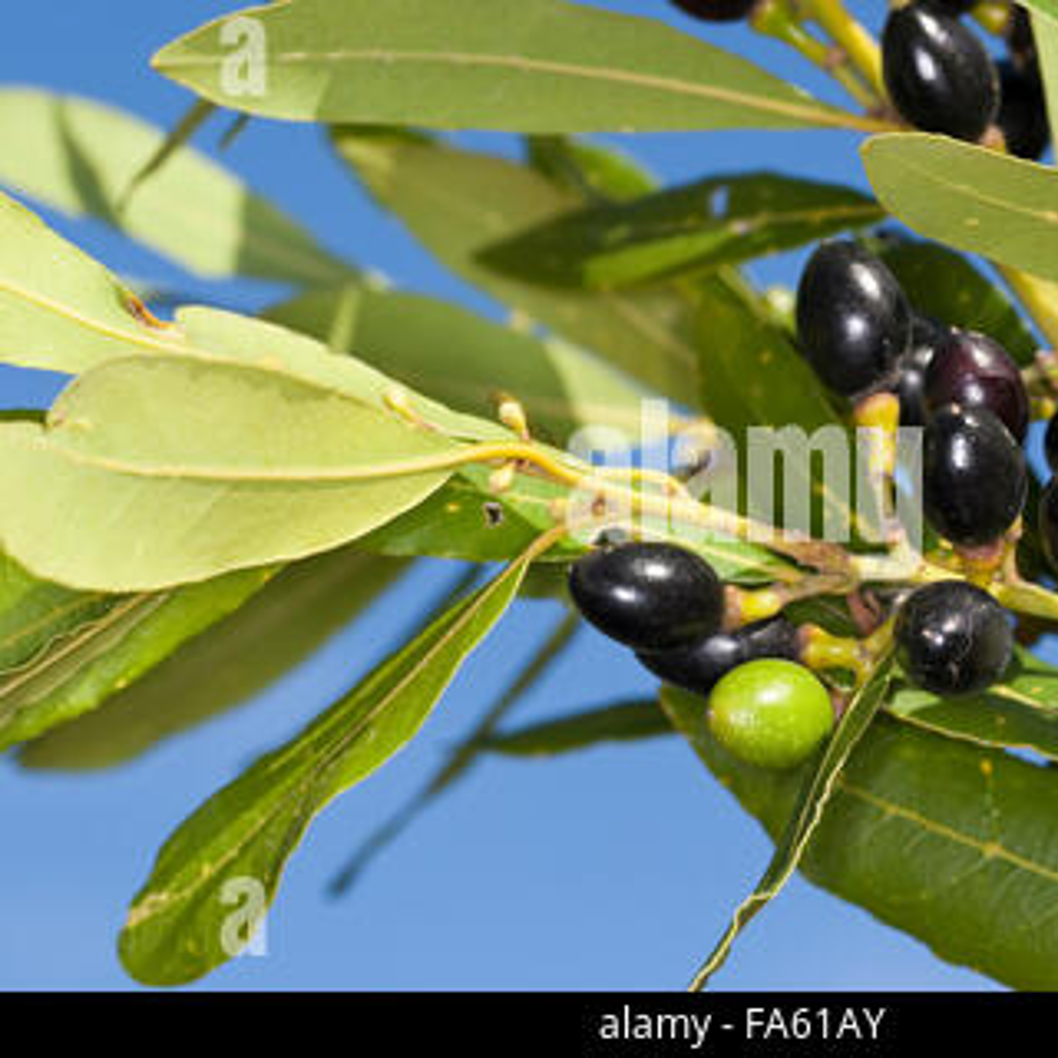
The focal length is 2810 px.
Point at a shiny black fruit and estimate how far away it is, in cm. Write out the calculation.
Location: (722, 652)
Endpoints: (656, 672), (795, 633)
Size in pixels = sqrt((795 - 656)^2 + (672 - 633)^2) = 144 px
Actual size: about 1.1 cm
Distance from the camera = focal length * actual size / size in pixels = 2810 * 1.1 / 144 = 21.5 cm
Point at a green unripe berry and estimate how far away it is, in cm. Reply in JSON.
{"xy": [772, 712], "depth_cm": 20.9}
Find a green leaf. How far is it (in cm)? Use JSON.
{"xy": [1013, 864], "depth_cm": 22.5}
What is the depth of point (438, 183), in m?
0.311
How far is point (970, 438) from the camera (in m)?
0.204
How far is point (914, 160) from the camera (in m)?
0.200
